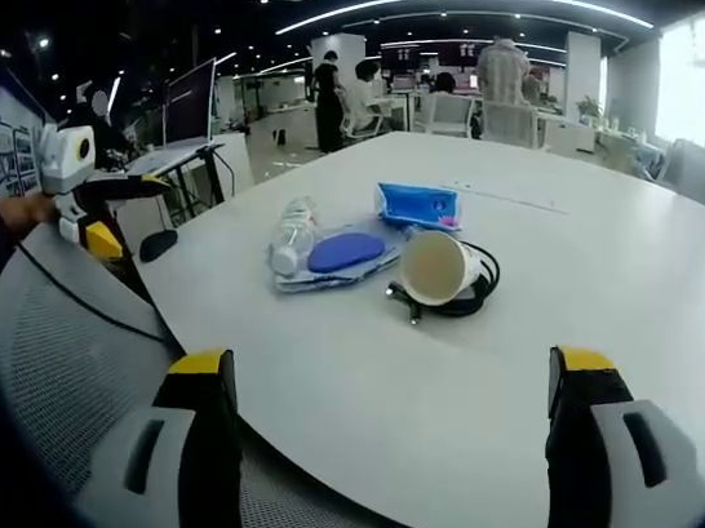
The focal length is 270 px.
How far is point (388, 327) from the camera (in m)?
0.275
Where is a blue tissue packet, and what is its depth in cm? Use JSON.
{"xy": [430, 208], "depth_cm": 44.2}
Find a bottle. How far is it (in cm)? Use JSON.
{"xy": [296, 235], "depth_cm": 34.8}
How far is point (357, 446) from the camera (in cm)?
16.3
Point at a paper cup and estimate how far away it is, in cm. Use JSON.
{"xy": [439, 266], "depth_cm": 25.5}
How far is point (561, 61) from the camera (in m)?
3.847
